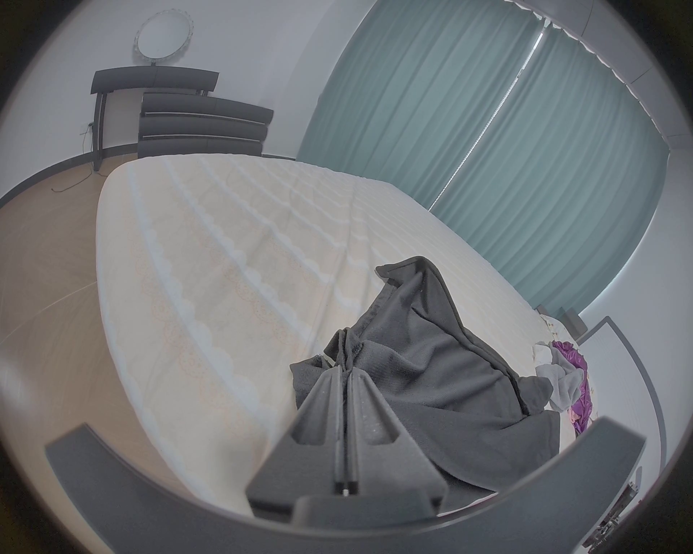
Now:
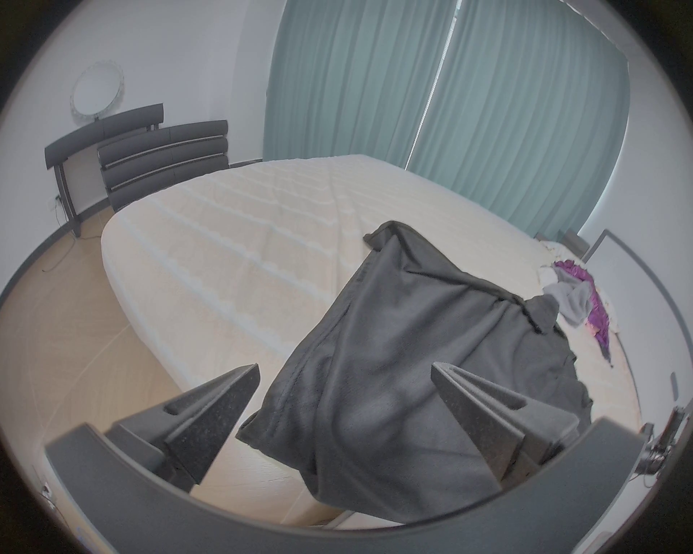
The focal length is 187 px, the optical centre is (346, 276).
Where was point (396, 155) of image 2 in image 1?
[423, 194]
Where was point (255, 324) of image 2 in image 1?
[209, 341]
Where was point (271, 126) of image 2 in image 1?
[313, 130]
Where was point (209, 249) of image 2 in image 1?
[196, 233]
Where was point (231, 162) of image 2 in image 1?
[264, 152]
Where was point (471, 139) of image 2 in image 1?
[499, 198]
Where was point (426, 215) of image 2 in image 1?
[439, 263]
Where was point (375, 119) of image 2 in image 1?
[412, 154]
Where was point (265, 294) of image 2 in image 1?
[234, 308]
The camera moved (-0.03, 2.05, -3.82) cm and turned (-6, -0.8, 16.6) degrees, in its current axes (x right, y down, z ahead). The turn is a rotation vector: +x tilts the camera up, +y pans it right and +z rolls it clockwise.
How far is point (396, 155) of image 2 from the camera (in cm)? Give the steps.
Same point in image 1: (423, 194)
Lens distortion: too large to triangulate
Depth ≈ 136.5 cm
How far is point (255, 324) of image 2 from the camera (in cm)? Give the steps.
Same point in image 1: (209, 341)
Lens distortion: too large to triangulate
Depth ≈ 17.2 cm
